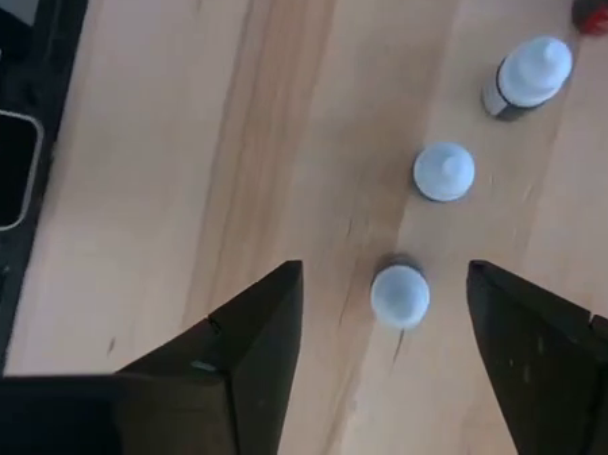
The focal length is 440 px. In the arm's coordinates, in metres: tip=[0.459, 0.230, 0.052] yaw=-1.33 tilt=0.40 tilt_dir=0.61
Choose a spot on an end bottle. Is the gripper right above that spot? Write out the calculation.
End bottle: at (399, 293)
Where the gripper would land: (401, 276)
Error right in the image: about 0.000 m
Error up in the image: about -0.004 m
Image right, in the arm's axes = (cos(yaw), sin(yaw)) = (cos(-1.33), sin(-1.33)) = (0.238, -0.971)
Image up, in the arm's axes = (-sin(yaw), cos(yaw)) = (0.971, 0.238)
Move = error right * image right + error up * image up = 0.000 * (0.238, -0.971) + (-0.004) * (0.971, 0.238) = (-0.004, -0.001) m
Target = tip + move = (0.459, 0.230) + (-0.004, -0.001) = (0.455, 0.229) m
Length of the move = sqrt((-0.004)^2 + (-0.001)^2) = 0.004 m
Lined up (within 0.02 m)? 0.004 < 0.02, so yes
